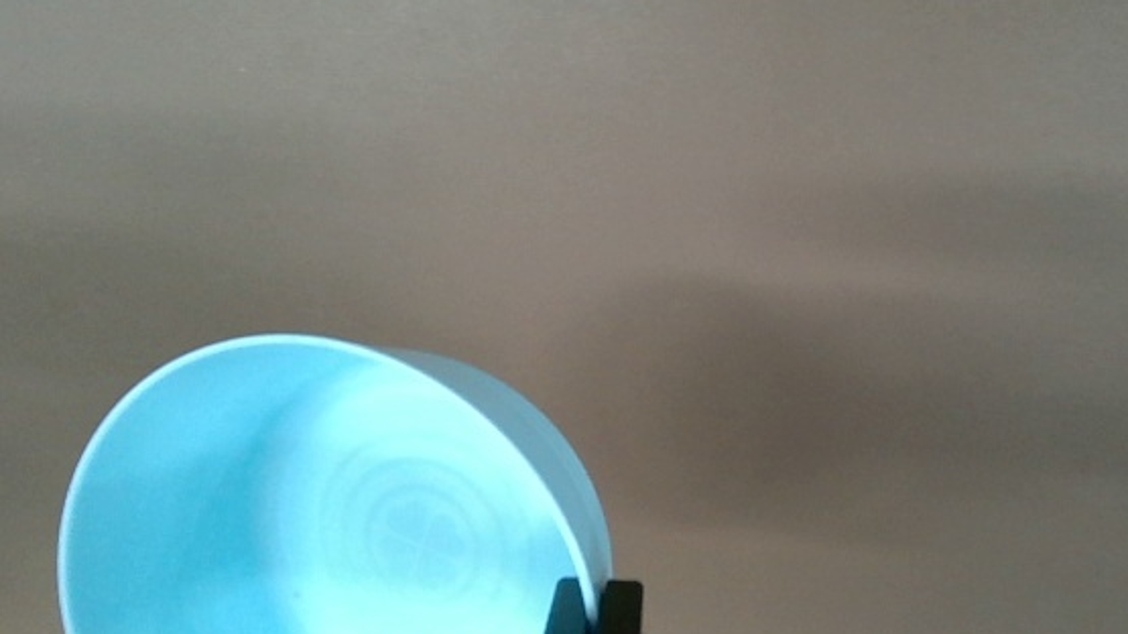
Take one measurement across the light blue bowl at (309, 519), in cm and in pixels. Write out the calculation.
Actual size ~ 11.1 cm
Opposite edges: (62, 596), (577, 460)
Apparent size = sqrt((577 - 62)**2 + (596 - 460)**2) = 533 px
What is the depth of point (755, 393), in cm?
37.2
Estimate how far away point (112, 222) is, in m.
0.383
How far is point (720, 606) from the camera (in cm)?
41.1
